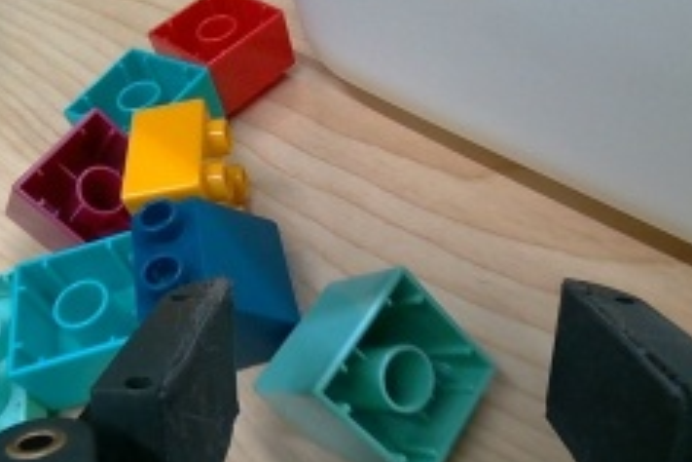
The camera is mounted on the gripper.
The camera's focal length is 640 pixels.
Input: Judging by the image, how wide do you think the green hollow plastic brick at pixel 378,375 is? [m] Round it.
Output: 0.04 m.
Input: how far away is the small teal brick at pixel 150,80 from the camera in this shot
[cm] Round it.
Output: 20 cm.
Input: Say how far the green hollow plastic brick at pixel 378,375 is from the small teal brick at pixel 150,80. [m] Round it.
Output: 0.13 m.
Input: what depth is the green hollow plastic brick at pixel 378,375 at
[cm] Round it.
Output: 12 cm.
